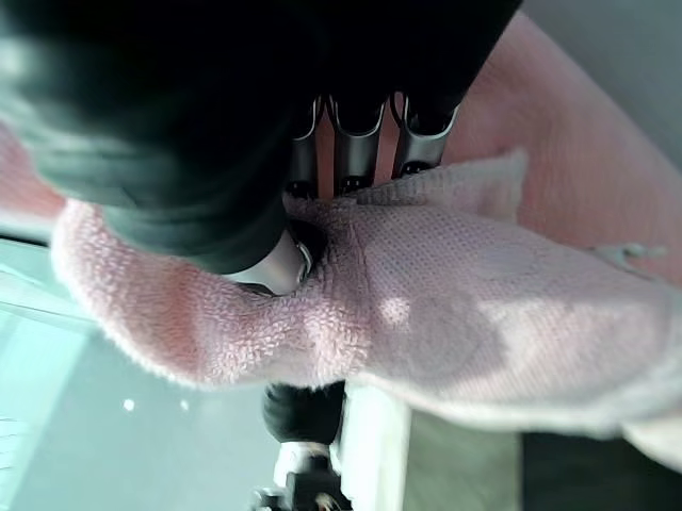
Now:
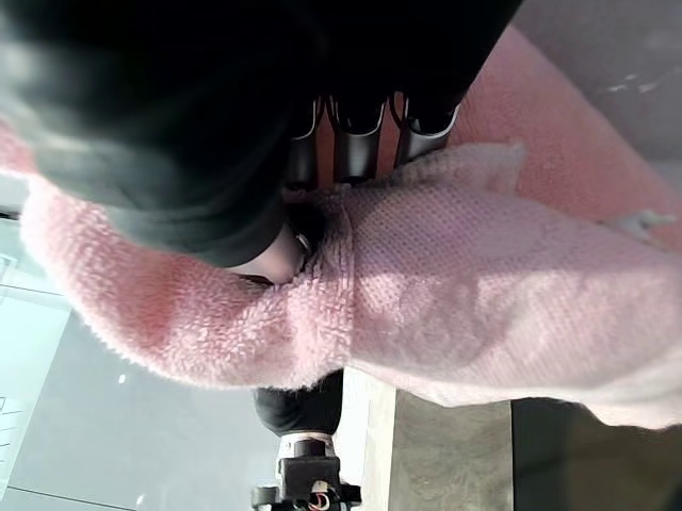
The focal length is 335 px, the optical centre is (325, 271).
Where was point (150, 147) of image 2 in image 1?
on the gripper
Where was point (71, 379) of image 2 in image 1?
[80, 402]
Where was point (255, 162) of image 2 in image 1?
on the gripper
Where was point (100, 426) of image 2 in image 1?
[105, 450]
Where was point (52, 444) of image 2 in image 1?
[57, 468]
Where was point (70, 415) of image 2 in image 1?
[77, 439]
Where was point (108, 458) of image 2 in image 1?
[111, 484]
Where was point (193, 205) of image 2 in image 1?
on the gripper
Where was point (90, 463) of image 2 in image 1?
[93, 489]
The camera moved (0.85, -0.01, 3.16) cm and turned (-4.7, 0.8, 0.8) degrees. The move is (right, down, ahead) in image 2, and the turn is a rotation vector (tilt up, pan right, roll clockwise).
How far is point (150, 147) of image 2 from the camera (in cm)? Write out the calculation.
In image 1: it moves with the camera, so can't triangulate
Estimated depth ≈ 5.0 cm
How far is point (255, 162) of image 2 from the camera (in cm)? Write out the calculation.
In image 1: it moves with the camera, so can't triangulate
Estimated depth ≈ 6.4 cm
